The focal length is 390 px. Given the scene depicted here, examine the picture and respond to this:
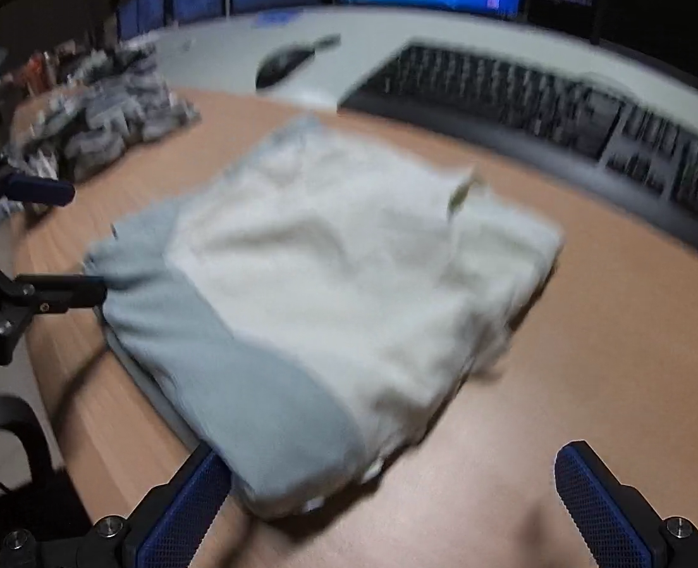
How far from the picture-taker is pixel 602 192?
0.269 metres

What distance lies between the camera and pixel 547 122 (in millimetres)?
314

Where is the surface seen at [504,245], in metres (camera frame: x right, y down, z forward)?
(0.086, -0.023, 0.207)

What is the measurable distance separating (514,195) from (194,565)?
1.000 feet

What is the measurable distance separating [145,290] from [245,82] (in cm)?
52.0

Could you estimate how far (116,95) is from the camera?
1.288 ft

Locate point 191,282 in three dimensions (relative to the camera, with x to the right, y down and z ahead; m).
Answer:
(-0.078, -0.002, 0.185)

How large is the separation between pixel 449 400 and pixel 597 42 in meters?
0.676

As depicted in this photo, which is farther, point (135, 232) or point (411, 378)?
point (135, 232)

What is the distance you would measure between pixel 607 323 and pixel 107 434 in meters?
0.267

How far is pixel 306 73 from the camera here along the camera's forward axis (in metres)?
0.527

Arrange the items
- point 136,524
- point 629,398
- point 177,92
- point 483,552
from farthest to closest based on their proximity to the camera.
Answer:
point 177,92, point 629,398, point 483,552, point 136,524

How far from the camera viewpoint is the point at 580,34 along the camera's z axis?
495 millimetres

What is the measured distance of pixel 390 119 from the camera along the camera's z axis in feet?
1.275

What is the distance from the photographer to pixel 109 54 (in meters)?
1.002

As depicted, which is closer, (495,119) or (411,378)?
(411,378)

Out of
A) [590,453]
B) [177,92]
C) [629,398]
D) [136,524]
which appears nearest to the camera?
[136,524]

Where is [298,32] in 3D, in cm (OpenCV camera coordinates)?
(-11.3, -51.0, 67.5)

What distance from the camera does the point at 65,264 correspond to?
0.263 meters

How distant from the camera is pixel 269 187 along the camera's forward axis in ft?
0.782

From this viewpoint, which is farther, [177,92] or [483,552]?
[177,92]

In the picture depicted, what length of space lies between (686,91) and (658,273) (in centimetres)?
39.2

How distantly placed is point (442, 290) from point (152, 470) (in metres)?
0.153
